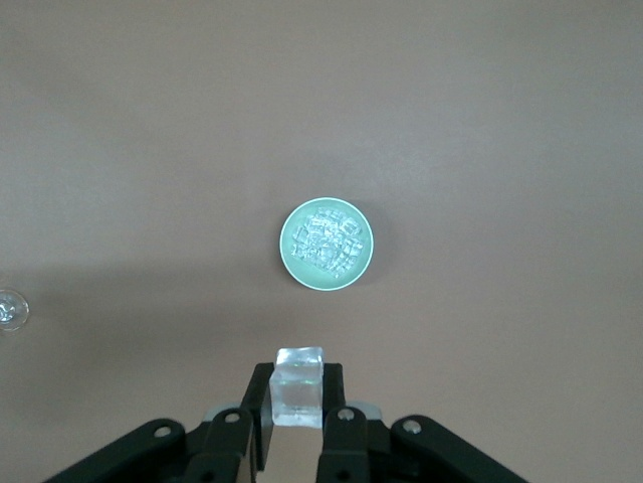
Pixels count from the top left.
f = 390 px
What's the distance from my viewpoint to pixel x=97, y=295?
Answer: 623 mm.
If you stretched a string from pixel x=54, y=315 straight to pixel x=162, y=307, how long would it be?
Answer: 178 mm.
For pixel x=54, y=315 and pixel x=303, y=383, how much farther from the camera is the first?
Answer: 490 mm.
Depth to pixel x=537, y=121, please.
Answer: 591 mm.
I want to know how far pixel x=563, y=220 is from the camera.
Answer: 605 mm.
